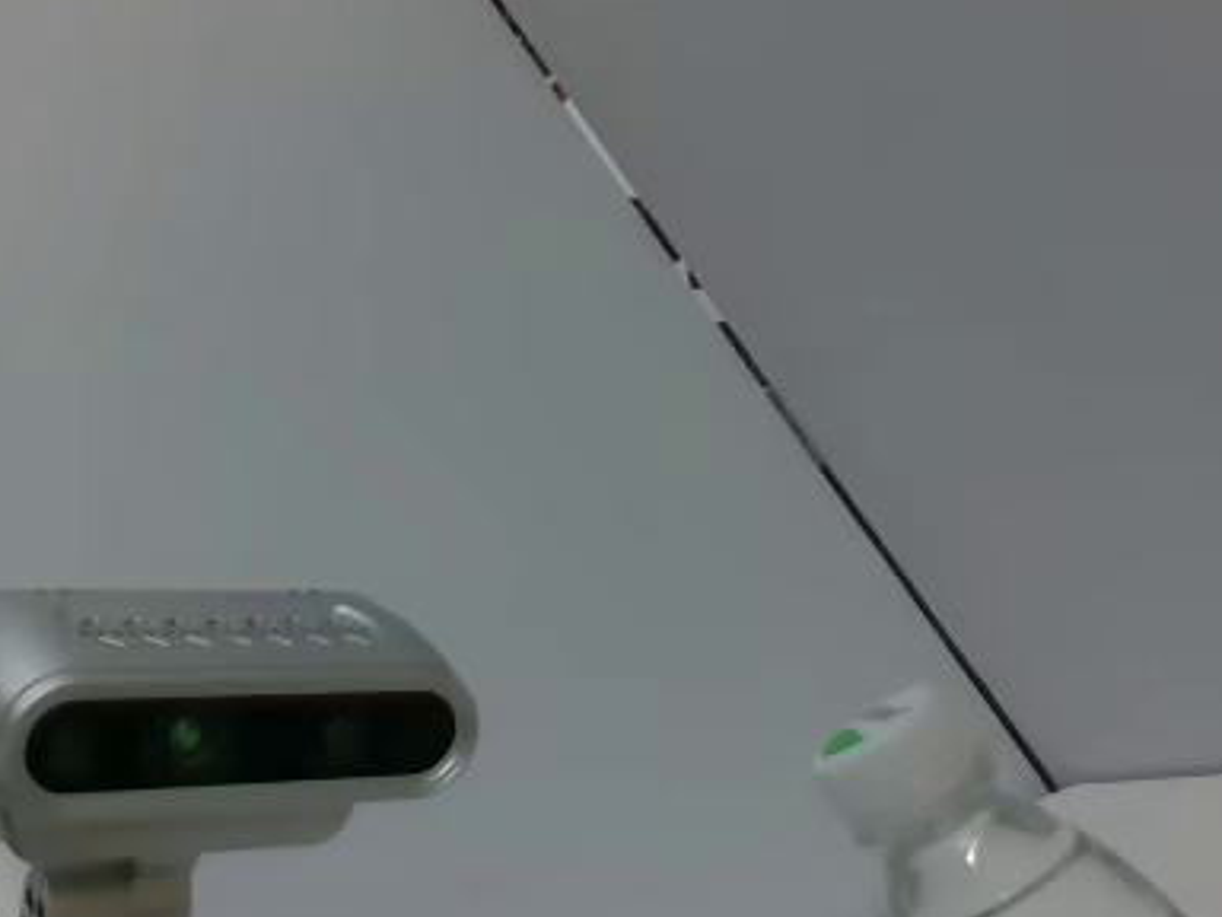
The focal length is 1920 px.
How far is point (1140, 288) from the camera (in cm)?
65.3
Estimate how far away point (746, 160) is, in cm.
80.4
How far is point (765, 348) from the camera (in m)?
0.886
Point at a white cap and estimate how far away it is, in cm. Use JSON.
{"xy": [918, 746], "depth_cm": 38.0}
